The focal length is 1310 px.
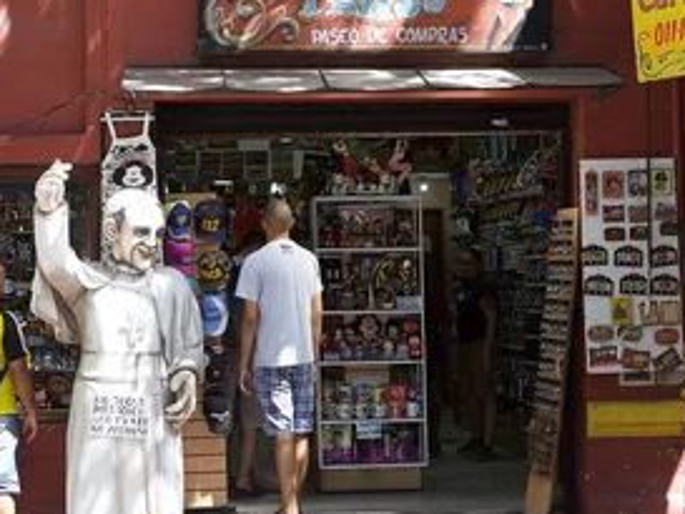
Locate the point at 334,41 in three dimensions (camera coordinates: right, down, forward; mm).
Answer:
(-48, -1329, 8080)

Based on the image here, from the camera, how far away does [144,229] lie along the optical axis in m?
7.23

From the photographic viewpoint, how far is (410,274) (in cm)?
947

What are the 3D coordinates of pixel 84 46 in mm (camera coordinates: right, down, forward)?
(-1605, -1310, 8067)

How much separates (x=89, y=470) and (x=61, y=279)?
1058 millimetres

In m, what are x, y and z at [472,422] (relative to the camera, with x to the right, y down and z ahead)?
(1.08, 1.37, 11.03)

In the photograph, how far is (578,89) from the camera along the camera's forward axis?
8.07 metres

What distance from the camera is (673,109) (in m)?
8.35

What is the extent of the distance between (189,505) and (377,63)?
2988 millimetres

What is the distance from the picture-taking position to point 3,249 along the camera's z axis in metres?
8.13

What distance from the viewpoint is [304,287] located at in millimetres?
8170

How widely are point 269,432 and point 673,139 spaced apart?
3.12 metres

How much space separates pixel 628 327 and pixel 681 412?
631 mm

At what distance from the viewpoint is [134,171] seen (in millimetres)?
7791

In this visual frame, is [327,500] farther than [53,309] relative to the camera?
Yes

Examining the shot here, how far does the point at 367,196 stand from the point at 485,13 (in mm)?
1794

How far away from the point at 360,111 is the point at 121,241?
6.50ft

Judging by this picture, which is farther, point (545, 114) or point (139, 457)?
point (545, 114)

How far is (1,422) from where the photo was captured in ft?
24.1

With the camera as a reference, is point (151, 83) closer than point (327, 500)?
Yes

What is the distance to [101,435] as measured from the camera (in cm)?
717
